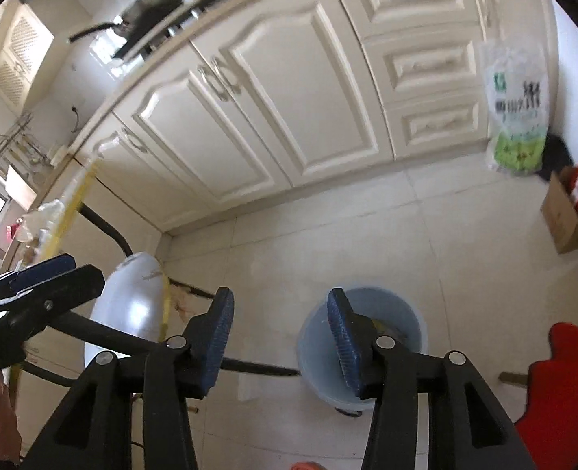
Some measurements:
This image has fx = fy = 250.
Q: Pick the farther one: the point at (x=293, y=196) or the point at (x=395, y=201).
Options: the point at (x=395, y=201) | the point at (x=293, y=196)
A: the point at (x=293, y=196)
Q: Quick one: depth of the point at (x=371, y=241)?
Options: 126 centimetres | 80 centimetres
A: 80 centimetres
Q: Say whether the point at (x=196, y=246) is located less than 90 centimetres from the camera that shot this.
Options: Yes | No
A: No
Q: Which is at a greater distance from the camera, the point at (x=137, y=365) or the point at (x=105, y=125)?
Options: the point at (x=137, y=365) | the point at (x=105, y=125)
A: the point at (x=105, y=125)
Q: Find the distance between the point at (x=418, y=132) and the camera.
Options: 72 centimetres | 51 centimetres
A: 72 centimetres
